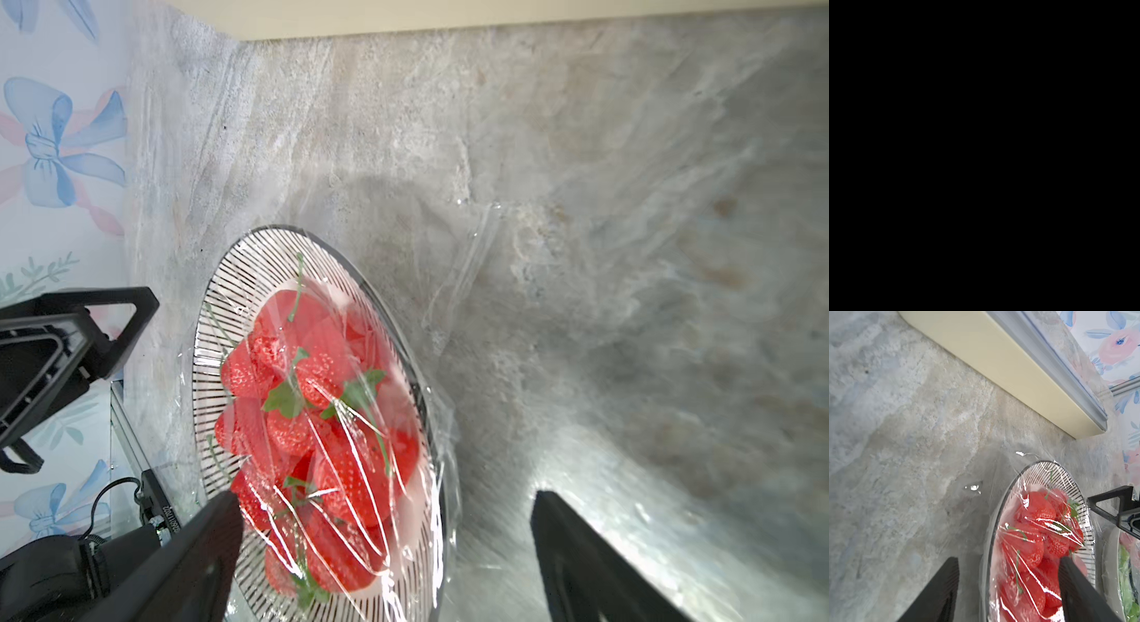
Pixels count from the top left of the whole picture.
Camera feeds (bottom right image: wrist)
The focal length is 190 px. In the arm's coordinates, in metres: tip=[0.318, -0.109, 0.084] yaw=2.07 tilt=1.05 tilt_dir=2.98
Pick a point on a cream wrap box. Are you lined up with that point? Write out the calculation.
Cream wrap box: pixel (992, 350)
Going straight down, the gripper lands at: (939, 548)
Error right in the image: about 0.016 m
Error up in the image: about 0.162 m
Image right, in the arm's axes = (cos(yaw), sin(yaw)) = (cos(2.07), sin(2.07)) = (-0.479, 0.878)
Image up, in the arm's axes = (-sin(yaw), cos(yaw)) = (-0.878, -0.479)
Move = error right * image right + error up * image up = 0.016 * (-0.479, 0.878) + 0.162 * (-0.878, -0.479) = (-0.150, -0.064) m
New position = tip + move = (0.318, -0.109) + (-0.150, -0.064) = (0.168, -0.173) m
Distance to move = sqrt((-0.150)^2 + (-0.064)^2) = 0.163 m
Lined up (within 0.02 m)? 0.163 >= 0.02, so no
